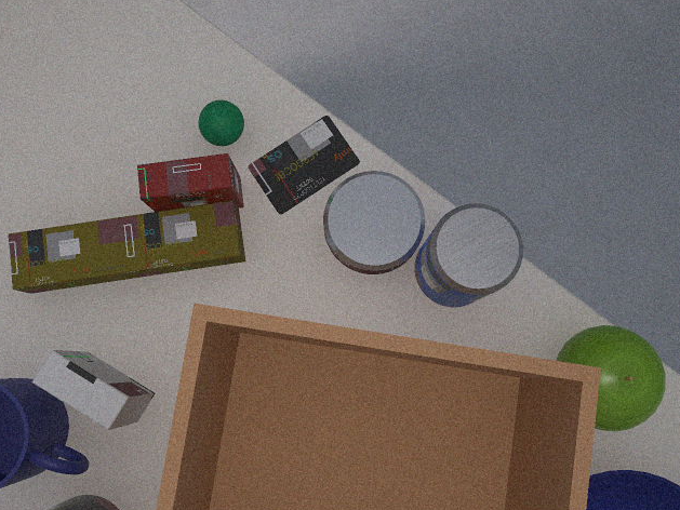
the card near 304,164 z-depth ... 67.7 centimetres
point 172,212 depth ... 63.2 centimetres
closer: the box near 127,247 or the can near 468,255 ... The can
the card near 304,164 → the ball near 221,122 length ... 8.3 centimetres
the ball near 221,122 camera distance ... 64.3 centimetres
